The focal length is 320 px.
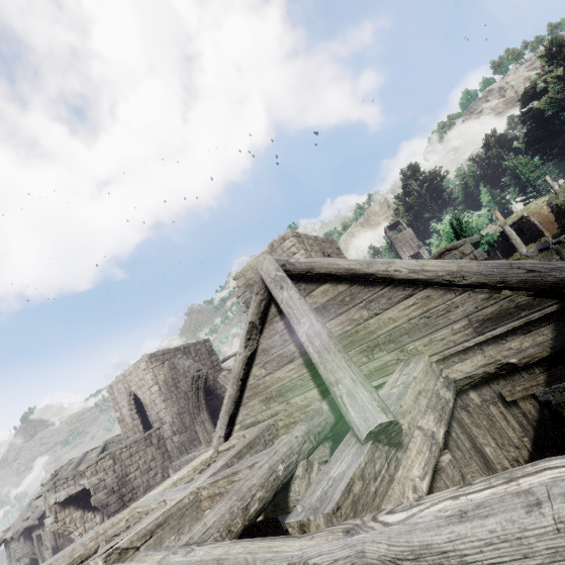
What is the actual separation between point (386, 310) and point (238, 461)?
13.7 feet

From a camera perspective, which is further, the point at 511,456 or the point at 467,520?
the point at 511,456

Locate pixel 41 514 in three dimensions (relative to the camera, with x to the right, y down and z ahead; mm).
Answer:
(-17936, 17354, 23006)

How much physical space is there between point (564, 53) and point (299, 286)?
43753mm

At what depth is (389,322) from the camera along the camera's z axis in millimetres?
6000

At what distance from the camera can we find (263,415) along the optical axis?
7.88 meters

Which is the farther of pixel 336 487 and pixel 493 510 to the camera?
pixel 336 487

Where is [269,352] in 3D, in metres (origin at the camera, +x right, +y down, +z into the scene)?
(-0.32, 1.67, 7.60)

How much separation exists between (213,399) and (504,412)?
68.2ft

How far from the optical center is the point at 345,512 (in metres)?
2.38

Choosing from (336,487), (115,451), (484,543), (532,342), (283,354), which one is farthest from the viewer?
(115,451)

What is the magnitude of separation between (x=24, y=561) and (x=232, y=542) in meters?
34.1

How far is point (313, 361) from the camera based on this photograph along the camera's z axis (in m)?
4.17

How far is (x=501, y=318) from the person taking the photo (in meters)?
5.06

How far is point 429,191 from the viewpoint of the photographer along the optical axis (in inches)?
2099

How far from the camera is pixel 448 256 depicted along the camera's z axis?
43.5 feet

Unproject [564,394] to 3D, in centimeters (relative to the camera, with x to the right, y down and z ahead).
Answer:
(844, 339, 986)

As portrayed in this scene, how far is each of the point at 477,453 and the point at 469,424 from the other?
57 centimetres

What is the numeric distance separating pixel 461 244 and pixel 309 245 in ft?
22.1

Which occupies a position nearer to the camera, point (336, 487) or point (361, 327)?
point (336, 487)

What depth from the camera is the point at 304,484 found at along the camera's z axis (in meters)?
4.28

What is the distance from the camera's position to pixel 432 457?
11.6 ft

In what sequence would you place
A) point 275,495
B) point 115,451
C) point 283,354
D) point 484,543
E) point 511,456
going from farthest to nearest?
point 115,451
point 283,354
point 511,456
point 275,495
point 484,543
